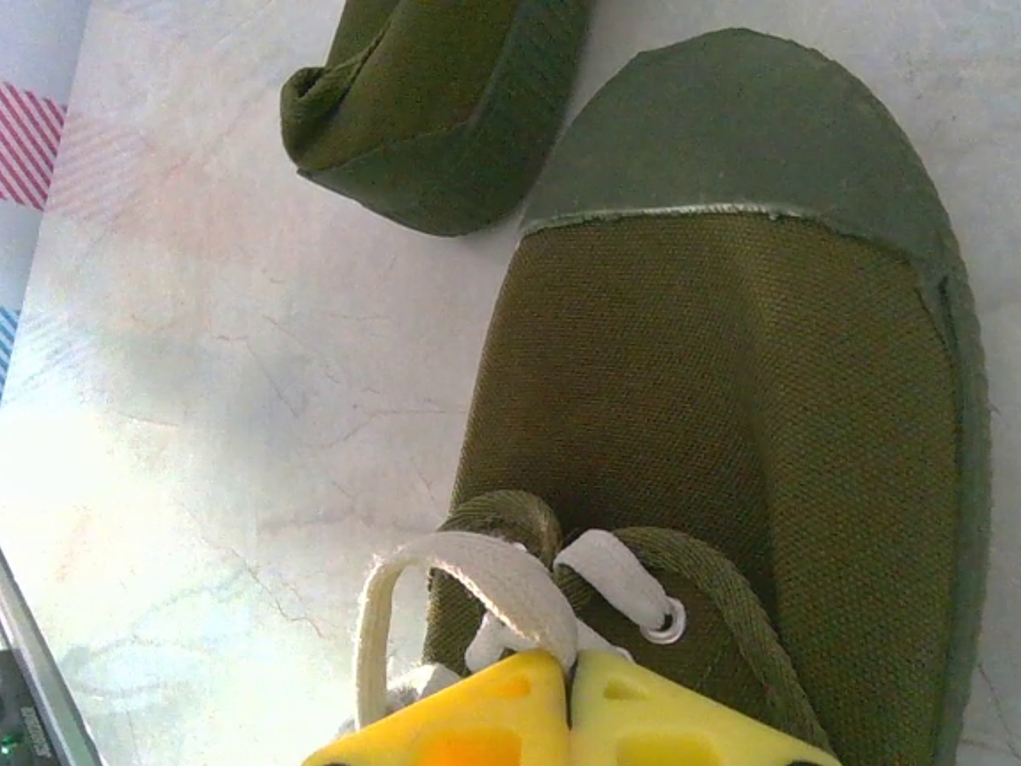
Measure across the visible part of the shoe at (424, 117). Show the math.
True size ≈ 7.3 cm
Opposite edges: (282, 117), (561, 117)
Size in the image = 561 - 282 = 279 px
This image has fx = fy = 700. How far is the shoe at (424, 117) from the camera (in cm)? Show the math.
Depth = focal length * true size / size in the image = 700 * 7.3 / 279 = 18.3 cm
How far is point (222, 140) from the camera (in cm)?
34.2
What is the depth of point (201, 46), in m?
0.372
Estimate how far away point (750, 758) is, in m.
0.065
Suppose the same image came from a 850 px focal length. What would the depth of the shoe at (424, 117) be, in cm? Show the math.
Depth = focal length * true size / size in the image = 850 * 7.3 / 279 = 22.2 cm
